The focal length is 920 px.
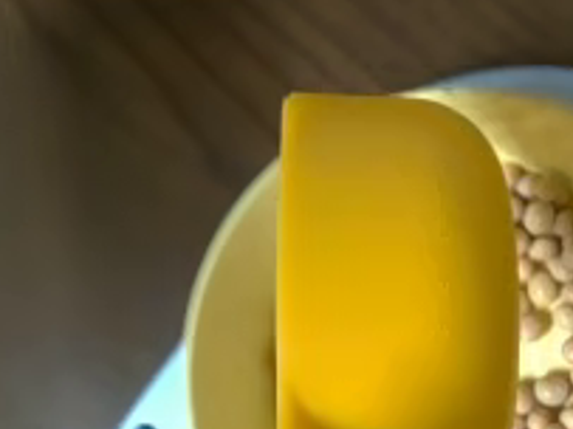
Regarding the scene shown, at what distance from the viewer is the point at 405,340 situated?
0.11 meters

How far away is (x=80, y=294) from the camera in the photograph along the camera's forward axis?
12.47 inches

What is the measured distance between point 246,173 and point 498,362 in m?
0.19

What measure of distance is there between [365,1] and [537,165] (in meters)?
0.10

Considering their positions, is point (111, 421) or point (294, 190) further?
point (111, 421)

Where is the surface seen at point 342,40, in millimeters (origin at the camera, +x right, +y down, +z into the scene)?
(17, -53, 288)

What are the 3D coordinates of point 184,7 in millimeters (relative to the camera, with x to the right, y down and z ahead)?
(-34, -68, 310)

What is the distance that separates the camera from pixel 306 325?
0.370 ft

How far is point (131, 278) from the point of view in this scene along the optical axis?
1.014 feet

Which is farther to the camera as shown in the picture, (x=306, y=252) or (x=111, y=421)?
(x=111, y=421)

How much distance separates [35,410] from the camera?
32.0cm

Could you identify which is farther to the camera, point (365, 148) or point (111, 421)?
point (111, 421)

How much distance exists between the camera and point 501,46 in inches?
10.57

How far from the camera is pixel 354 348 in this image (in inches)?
4.43

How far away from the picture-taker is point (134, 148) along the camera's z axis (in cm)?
31.3

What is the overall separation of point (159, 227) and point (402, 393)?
0.666ft
